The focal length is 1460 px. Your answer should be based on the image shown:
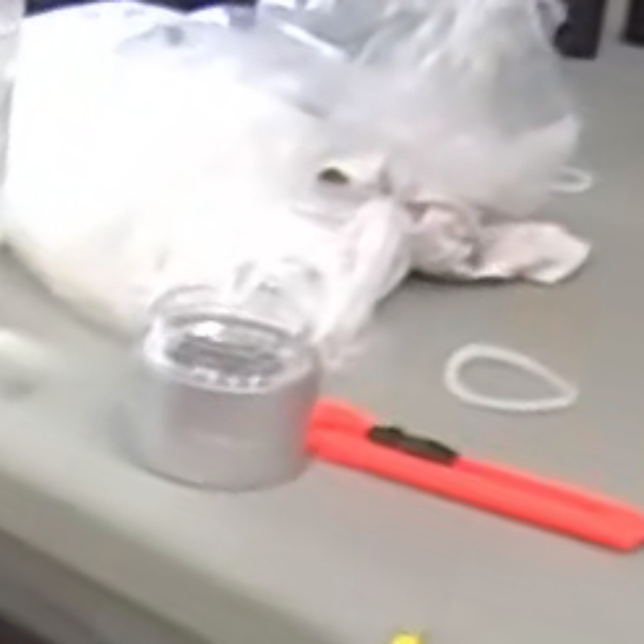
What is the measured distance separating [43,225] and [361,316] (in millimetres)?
147

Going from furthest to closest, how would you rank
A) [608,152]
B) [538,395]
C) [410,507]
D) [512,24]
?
[608,152]
[512,24]
[538,395]
[410,507]

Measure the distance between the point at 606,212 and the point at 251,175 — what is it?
0.335m

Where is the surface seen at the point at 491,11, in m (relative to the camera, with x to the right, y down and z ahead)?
(0.097, -0.179, 0.842)

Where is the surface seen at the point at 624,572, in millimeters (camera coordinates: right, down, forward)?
(103, 85, 511)

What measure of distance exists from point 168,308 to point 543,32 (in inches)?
16.14

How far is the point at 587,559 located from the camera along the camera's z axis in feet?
1.692

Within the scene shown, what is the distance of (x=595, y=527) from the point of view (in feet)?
1.710

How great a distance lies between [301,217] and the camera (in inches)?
25.92

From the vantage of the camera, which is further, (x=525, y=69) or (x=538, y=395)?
(x=525, y=69)

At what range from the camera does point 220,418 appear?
20.83 inches

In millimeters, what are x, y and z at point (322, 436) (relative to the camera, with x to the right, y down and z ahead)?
(0, 43, 549)

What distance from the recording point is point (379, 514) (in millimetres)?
532

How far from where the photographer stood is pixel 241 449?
53.2cm

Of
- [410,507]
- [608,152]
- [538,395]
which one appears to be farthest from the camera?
[608,152]

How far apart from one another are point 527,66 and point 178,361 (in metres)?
0.401

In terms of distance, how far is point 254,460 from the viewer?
533 millimetres

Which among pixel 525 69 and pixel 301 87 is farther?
pixel 525 69

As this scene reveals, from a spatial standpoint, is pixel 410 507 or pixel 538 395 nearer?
pixel 410 507

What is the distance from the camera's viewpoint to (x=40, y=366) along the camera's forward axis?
59.6 cm

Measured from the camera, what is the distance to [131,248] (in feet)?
2.044

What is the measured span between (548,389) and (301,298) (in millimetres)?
114

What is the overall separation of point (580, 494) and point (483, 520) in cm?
3.6
